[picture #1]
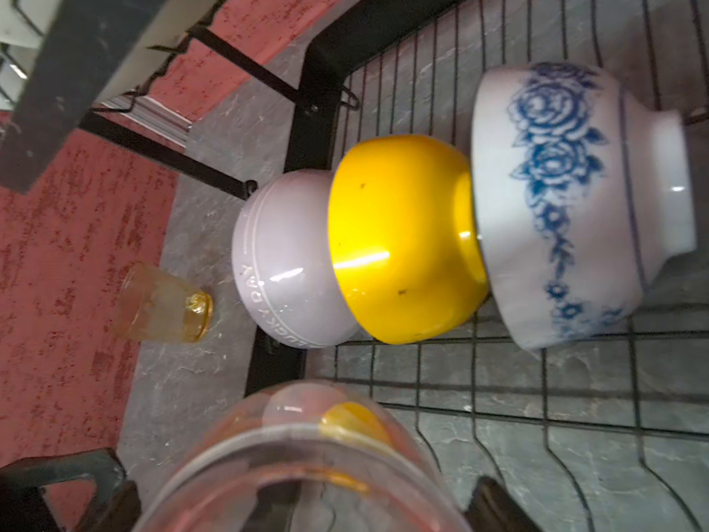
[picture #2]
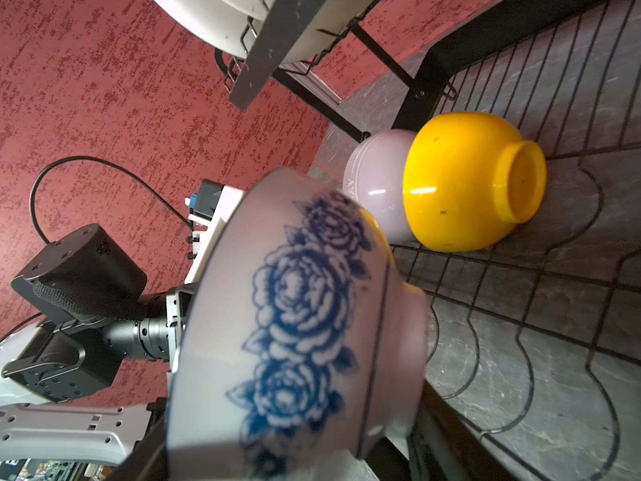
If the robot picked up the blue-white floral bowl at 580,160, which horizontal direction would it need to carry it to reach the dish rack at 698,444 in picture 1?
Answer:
Right.
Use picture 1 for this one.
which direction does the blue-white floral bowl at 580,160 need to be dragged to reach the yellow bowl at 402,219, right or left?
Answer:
Left.
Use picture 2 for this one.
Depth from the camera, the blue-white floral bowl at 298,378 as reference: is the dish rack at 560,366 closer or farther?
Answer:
Farther.
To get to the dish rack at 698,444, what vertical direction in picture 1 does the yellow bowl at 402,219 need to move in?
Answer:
Down.
